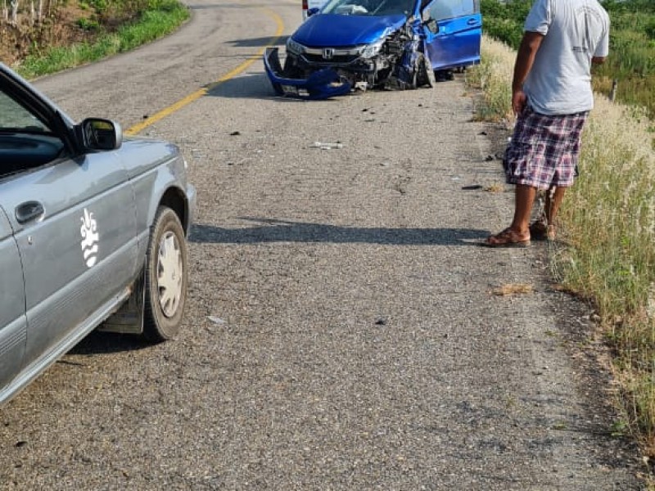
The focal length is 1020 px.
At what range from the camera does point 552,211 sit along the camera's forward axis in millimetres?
7414

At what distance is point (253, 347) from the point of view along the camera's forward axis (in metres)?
5.26

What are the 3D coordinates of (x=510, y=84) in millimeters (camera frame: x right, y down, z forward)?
(2706, -2379, 15086)

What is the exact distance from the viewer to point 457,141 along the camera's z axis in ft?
38.4

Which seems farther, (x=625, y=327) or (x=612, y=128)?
(x=612, y=128)

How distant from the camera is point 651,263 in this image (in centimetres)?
656

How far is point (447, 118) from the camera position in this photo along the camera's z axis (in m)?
13.5

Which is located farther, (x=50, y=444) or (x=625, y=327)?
(x=625, y=327)

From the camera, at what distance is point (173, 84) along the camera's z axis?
16969 mm

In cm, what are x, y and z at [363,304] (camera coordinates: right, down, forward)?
(21, 35, 595)

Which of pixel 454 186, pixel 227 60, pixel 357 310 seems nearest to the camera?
pixel 357 310

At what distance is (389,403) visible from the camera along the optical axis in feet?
15.0

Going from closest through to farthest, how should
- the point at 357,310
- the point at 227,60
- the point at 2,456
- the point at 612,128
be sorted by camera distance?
1. the point at 2,456
2. the point at 357,310
3. the point at 612,128
4. the point at 227,60

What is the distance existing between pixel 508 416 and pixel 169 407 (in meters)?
1.50

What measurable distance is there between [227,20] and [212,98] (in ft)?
68.8

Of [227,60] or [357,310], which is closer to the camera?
[357,310]

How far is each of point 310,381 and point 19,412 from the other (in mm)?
1322

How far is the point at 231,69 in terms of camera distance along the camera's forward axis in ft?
63.7

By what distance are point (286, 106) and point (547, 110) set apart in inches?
310

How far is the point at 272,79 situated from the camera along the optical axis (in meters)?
15.0

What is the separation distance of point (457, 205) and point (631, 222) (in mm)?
1698

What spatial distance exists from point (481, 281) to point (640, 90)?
67.0 feet

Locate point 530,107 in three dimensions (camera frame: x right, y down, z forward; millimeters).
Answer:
(1387, -941, 6957)
